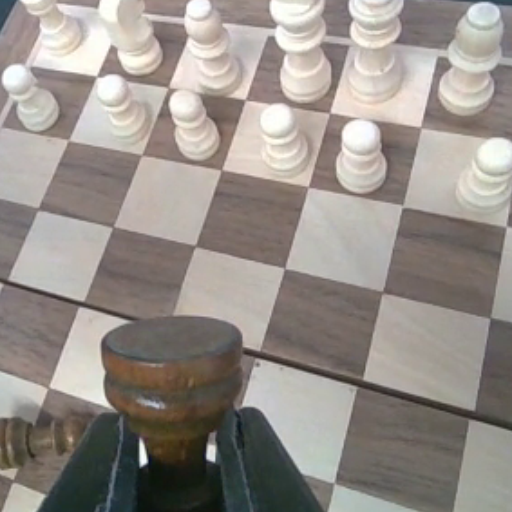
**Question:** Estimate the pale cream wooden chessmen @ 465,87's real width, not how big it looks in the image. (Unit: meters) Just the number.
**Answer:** 0.015

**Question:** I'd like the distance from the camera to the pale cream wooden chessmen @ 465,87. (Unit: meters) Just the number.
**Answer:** 0.226

